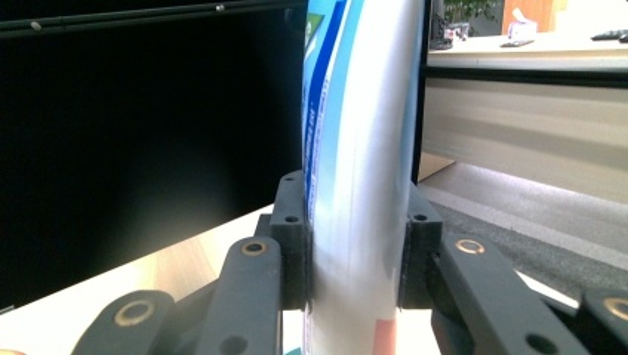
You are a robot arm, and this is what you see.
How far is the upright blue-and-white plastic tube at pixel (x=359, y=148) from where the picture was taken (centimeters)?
6.3 centimeters.
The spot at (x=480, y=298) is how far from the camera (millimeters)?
55 millimeters.
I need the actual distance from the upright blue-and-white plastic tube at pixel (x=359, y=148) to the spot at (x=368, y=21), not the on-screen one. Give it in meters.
0.023 meters.
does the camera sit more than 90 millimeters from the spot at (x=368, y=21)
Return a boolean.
False
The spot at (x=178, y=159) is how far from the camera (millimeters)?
906 millimeters.
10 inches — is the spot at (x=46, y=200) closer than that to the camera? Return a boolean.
False
